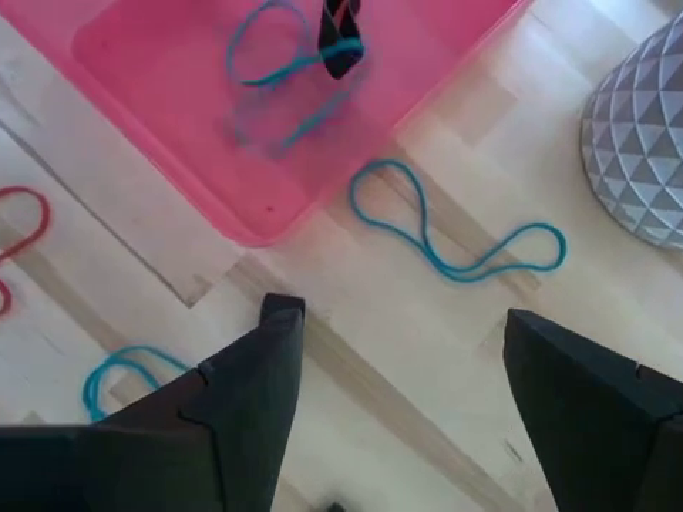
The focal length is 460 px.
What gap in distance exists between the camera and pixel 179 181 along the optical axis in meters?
0.261

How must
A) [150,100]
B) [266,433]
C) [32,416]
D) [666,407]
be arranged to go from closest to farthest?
1. [666,407]
2. [266,433]
3. [32,416]
4. [150,100]

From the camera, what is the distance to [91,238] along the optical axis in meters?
0.255

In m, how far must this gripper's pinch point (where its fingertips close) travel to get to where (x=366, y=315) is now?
0.148

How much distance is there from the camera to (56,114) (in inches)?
10.38

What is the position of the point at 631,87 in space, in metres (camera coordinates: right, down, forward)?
(0.146, -0.085, 0.222)

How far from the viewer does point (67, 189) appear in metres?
0.258

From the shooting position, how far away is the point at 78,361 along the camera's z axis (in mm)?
246

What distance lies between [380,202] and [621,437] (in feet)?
0.688

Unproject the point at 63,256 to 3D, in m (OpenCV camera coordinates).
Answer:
(-0.147, 0.000, 0.253)

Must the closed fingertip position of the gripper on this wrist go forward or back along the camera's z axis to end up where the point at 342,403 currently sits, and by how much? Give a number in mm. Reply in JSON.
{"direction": "forward", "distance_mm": 141}

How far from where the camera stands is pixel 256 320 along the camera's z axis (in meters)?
0.253

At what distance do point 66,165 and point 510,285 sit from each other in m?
0.256

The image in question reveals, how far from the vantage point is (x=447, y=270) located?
0.261m

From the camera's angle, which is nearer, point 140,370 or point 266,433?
point 266,433

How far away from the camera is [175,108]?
0.266m

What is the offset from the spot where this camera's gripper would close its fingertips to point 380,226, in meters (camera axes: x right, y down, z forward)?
(0.005, -0.035, 0.154)

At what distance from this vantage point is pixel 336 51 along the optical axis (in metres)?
0.257

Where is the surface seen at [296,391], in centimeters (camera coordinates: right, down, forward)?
(-0.9, 2.9, 9.9)

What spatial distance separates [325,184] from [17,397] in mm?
193

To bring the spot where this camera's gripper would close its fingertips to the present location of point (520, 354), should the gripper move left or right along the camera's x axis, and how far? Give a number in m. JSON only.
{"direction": "right", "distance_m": 0.020}

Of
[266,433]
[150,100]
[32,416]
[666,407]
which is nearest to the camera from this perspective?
[666,407]

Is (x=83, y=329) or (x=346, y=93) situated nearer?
(x=83, y=329)

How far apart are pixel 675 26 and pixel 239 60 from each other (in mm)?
224

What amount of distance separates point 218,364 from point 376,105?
22.5cm

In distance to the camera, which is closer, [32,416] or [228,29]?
[32,416]

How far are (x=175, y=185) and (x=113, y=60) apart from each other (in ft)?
0.269
